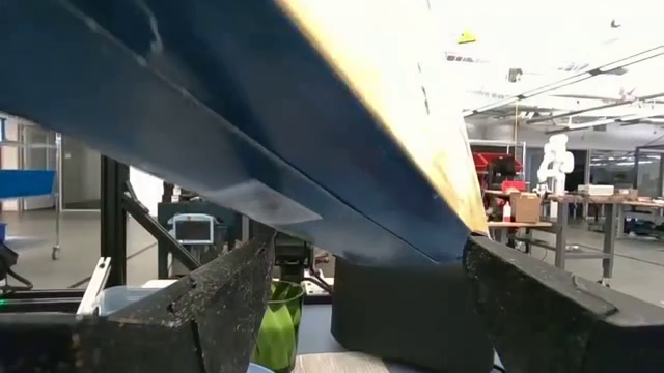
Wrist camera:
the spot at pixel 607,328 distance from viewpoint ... 2.2 inches
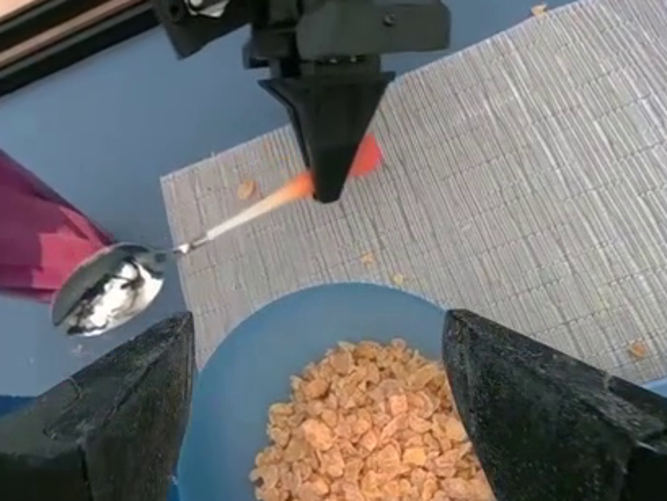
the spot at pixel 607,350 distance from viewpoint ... 12.2 inches
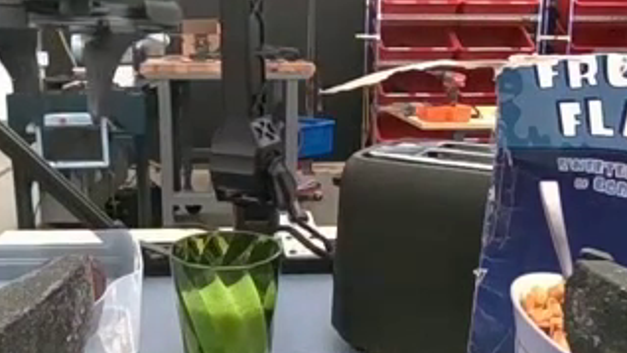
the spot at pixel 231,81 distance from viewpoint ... 27.6 inches
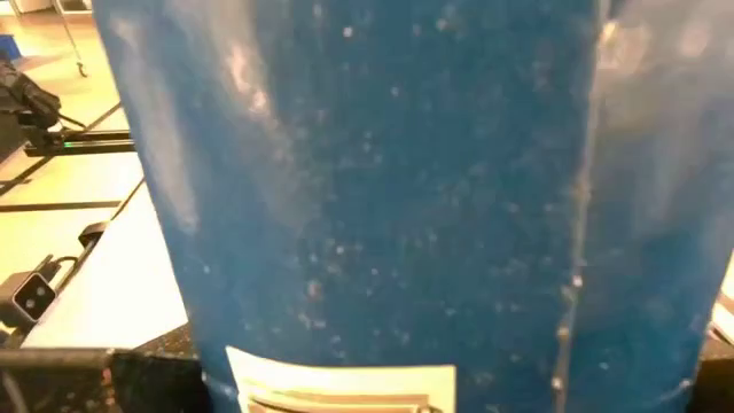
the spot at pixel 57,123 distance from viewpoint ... 28.9 inches
